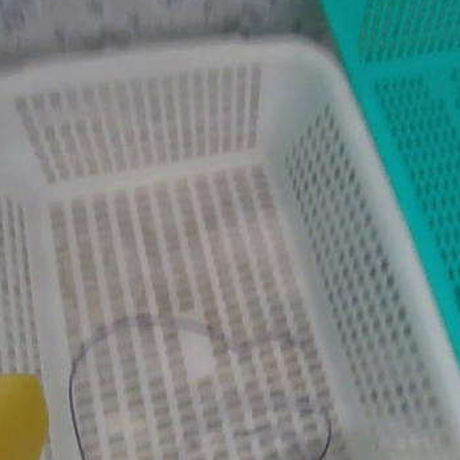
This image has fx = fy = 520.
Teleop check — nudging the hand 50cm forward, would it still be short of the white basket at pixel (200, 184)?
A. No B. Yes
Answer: A
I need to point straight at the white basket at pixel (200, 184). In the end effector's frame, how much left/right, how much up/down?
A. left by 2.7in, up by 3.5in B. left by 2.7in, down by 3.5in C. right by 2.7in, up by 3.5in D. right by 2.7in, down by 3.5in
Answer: B
